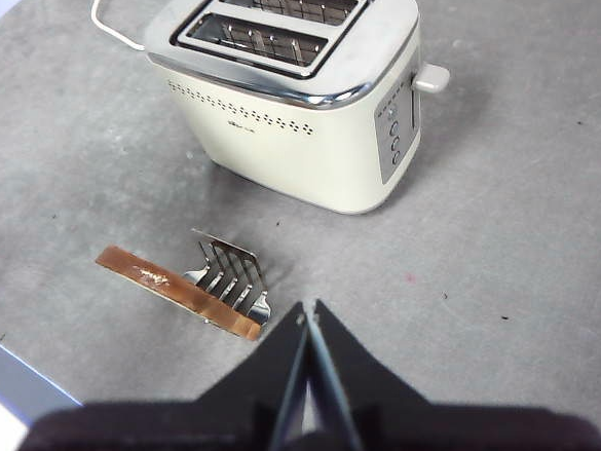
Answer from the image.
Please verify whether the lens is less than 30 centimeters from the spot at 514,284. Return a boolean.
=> False
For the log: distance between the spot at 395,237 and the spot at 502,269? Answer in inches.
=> 4.2 inches
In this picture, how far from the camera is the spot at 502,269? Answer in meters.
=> 0.434 meters
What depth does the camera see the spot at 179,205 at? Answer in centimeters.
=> 55.9 centimeters
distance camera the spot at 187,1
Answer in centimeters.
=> 45.2 centimeters
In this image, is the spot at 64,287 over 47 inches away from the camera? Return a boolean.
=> False
